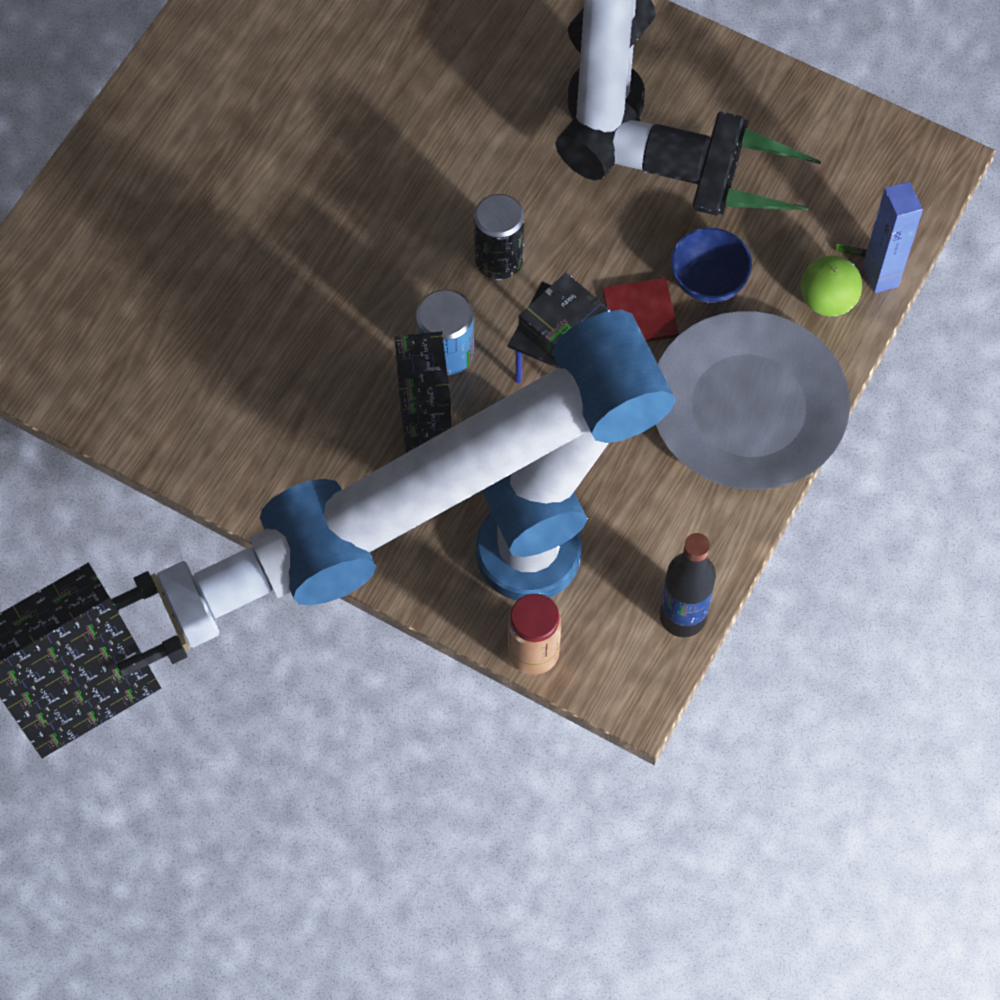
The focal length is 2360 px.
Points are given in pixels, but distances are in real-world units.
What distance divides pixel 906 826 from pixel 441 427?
1.089 m

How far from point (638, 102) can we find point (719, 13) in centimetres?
100.1

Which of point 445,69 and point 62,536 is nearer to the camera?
point 445,69

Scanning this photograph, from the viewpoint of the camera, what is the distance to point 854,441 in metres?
3.862

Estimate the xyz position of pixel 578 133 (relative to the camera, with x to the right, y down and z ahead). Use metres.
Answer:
(0.105, -0.490, 3.152)

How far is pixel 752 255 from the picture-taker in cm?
322.0

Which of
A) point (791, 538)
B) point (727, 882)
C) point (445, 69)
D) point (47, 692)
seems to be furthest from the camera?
point (791, 538)

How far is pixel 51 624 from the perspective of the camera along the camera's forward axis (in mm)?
2632

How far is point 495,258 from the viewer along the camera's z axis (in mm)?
3147

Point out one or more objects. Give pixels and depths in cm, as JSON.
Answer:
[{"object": "tile", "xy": [645, 307], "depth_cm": 317.6}]

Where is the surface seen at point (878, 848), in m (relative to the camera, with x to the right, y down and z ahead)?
(0.575, 0.529, 3.582)

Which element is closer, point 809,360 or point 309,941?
point 809,360

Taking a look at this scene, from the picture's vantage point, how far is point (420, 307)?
3061 mm

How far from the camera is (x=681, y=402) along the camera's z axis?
3.119m

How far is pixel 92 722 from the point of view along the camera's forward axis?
2.786 metres

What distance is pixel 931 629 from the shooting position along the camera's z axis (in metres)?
3.728

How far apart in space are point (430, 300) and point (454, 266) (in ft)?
0.527

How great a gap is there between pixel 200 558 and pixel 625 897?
867mm
